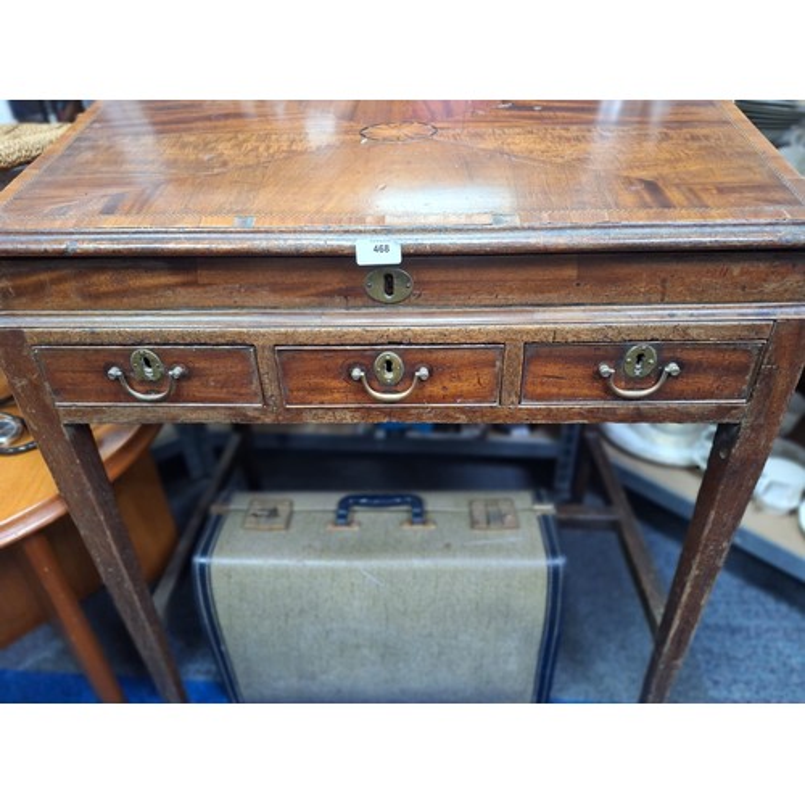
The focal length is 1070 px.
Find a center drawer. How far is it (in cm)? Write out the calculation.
Position in the image: (390, 375)
Endpoints: (280, 375), (499, 375)
Apparent size = 499 - 280 = 219 px
Physical size: about 24.1 cm
Distance = focal length * physical size / apparent size = 1070 * 24.1 / 219 = 117.7 cm
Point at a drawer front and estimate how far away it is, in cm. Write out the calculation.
Position in the image: (657, 371)
Endpoints: (525, 374), (754, 367)
Apparent size = sqrt((754 - 525)^2 + (374 - 367)^2) = 229 px
Physical size: about 24.9 cm
Distance = focal length * physical size / apparent size = 1070 * 24.9 / 229 = 116.3 cm
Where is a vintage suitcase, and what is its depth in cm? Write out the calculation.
Position in the image: (380, 596)
Endpoints: (197, 593), (557, 599)
Apparent size = sqrt((557 - 197)^2 + (599 - 593)^2) = 360 px
Physical size: about 49.7 cm
Distance = focal length * physical size / apparent size = 1070 * 49.7 / 360 = 147.7 cm
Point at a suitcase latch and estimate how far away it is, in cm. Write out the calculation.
Position in the image: (268, 514)
Endpoints: (243, 519), (292, 511)
Apparent size = sqrt((292 - 243)^2 + (519 - 511)^2) = 50 px
Physical size: about 6.9 cm
Distance = focal length * physical size / apparent size = 1070 * 6.9 / 50 = 147.7 cm
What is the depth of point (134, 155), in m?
1.236
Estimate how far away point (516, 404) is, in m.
1.197
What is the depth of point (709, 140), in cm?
122.9
